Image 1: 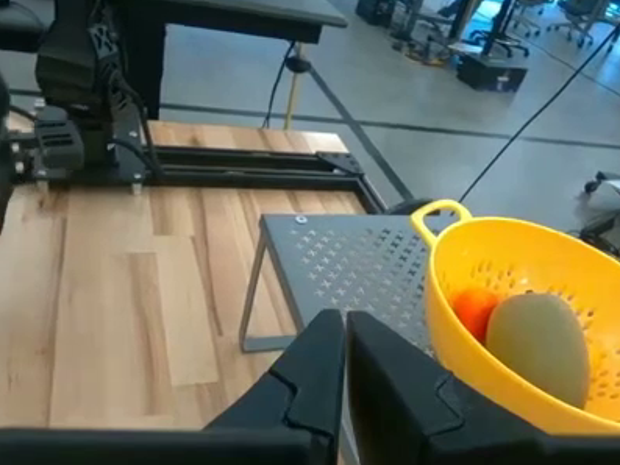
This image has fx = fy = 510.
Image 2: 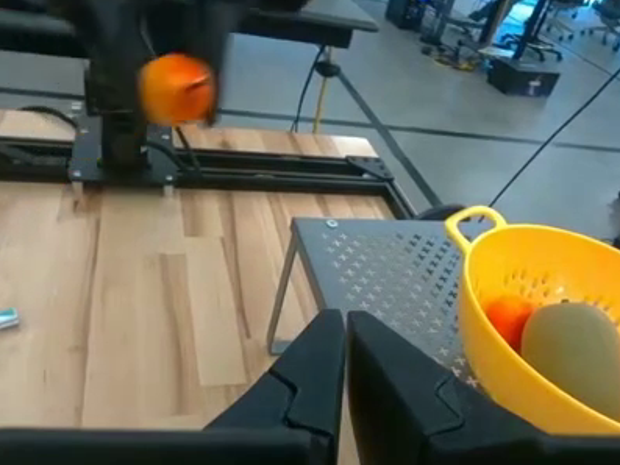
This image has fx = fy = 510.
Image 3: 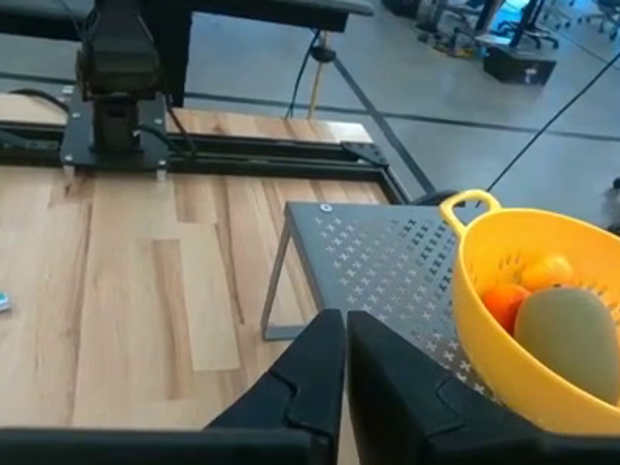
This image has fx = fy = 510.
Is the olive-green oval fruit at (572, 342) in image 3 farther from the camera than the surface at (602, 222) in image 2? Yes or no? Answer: No
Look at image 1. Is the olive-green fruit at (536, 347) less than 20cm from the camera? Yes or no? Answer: No
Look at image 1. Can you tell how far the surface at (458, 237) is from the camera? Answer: 30.9cm
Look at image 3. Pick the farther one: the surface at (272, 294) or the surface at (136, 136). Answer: The surface at (136, 136)
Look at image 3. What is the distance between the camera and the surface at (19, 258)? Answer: 48.8cm
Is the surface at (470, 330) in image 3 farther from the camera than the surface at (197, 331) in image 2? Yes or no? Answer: No
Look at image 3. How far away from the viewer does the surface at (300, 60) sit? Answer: 356.3cm
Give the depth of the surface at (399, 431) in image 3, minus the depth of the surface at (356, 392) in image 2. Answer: -2.2cm
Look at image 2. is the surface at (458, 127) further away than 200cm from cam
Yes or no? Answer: Yes
